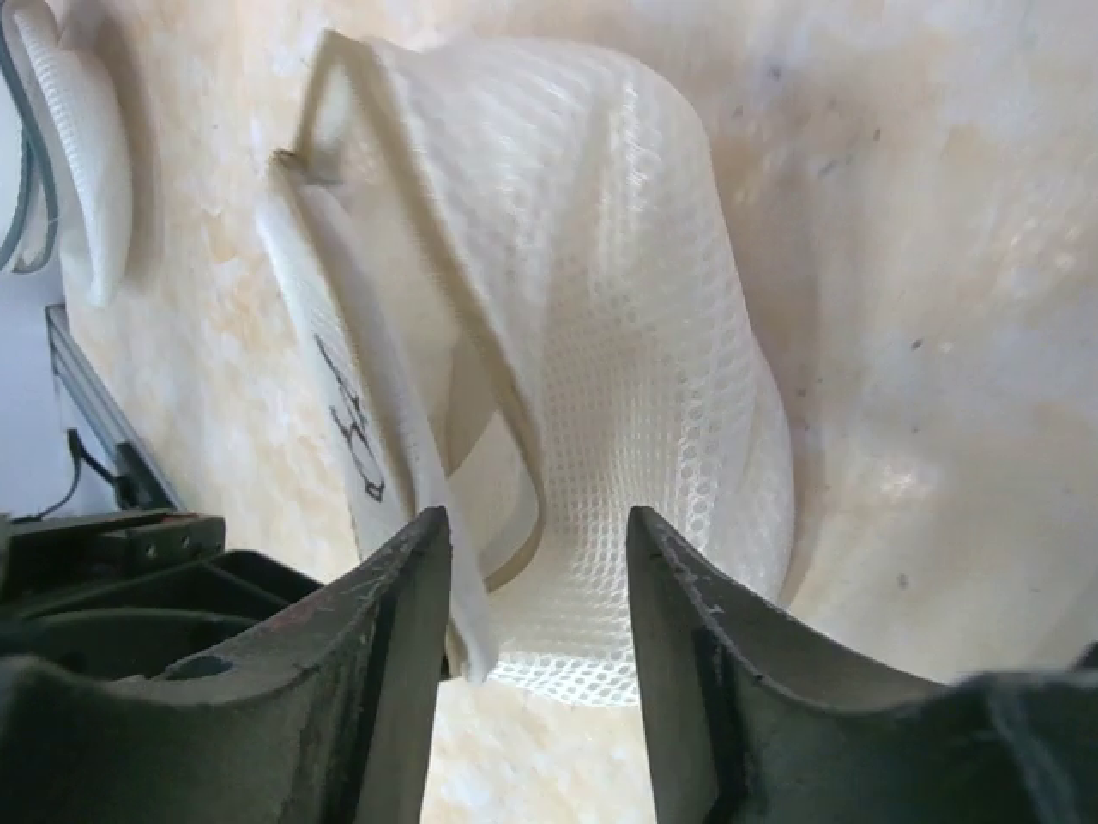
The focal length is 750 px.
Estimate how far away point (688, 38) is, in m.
0.173
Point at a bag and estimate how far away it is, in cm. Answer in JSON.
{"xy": [494, 236], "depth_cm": 15.5}
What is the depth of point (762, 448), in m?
0.170
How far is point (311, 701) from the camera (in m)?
0.061
